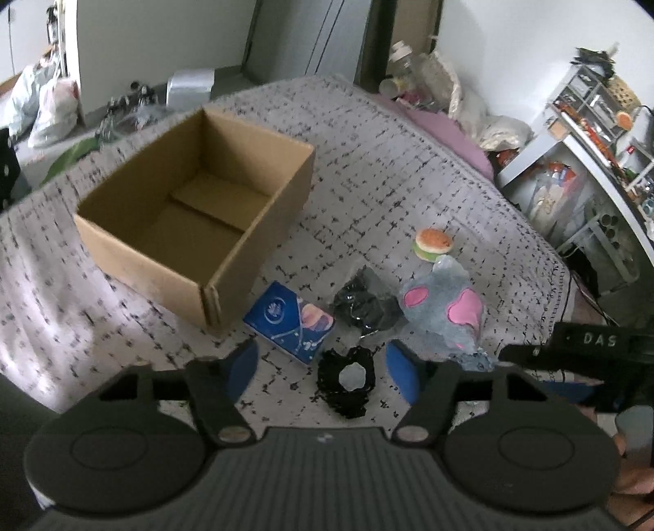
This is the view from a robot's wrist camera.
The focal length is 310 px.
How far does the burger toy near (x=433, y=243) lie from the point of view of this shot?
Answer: 35.1 cm
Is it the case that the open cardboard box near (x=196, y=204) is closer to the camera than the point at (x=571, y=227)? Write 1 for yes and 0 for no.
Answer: 1
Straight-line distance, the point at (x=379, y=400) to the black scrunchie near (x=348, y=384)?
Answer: 4.2 cm
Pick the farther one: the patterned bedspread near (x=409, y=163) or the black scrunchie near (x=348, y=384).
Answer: The patterned bedspread
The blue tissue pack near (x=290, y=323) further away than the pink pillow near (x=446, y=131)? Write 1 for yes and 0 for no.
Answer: 0
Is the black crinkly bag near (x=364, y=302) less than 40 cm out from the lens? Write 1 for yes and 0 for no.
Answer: 1
